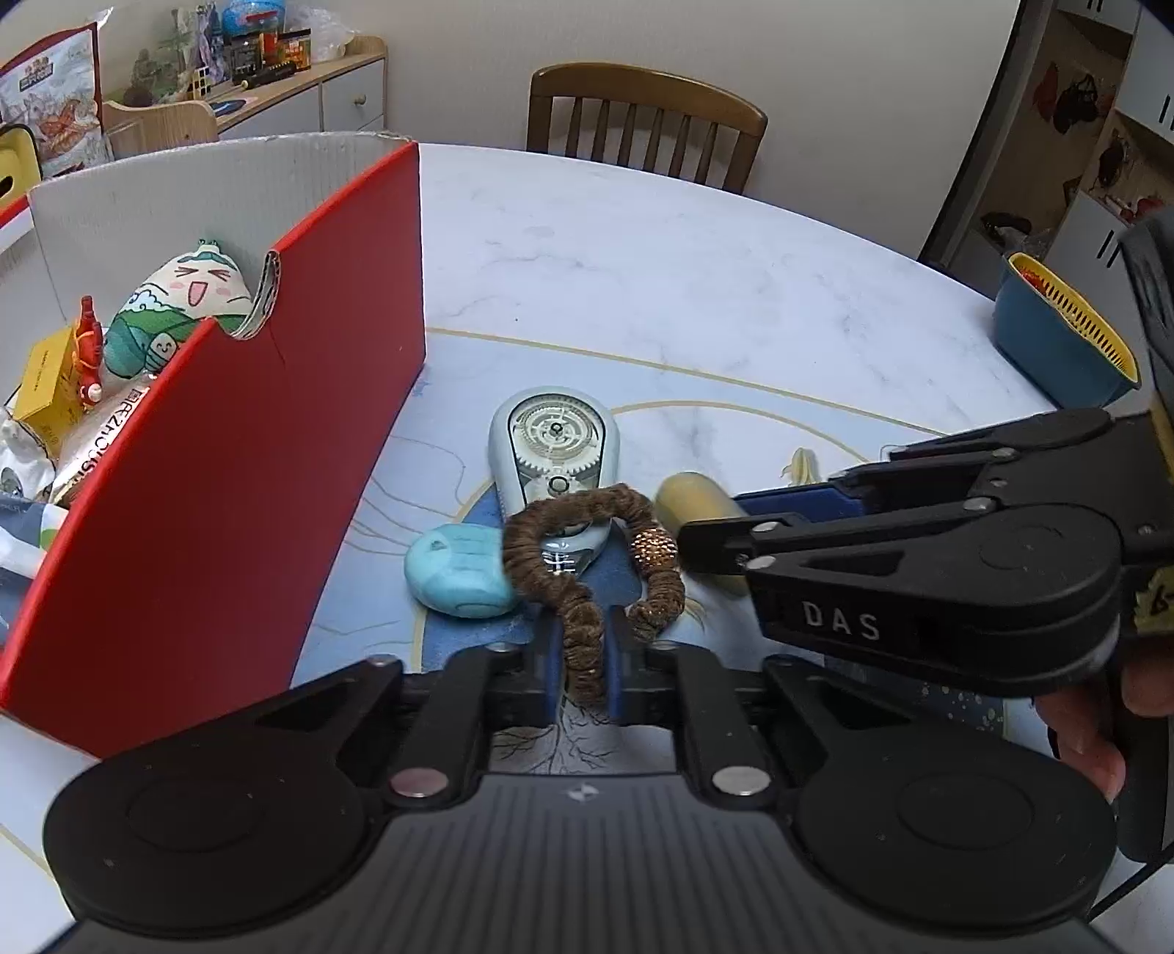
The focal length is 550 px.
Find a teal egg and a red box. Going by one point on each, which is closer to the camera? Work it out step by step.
Teal egg: at (454, 571), depth ≈ 16.2 cm
Red box: at (169, 604), depth ≈ 8.7 cm
Compare the depths: 8.7 < 16.2
Closer to the camera: red box
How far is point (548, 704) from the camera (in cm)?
10.0
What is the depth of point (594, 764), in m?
0.15
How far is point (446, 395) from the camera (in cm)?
23.7
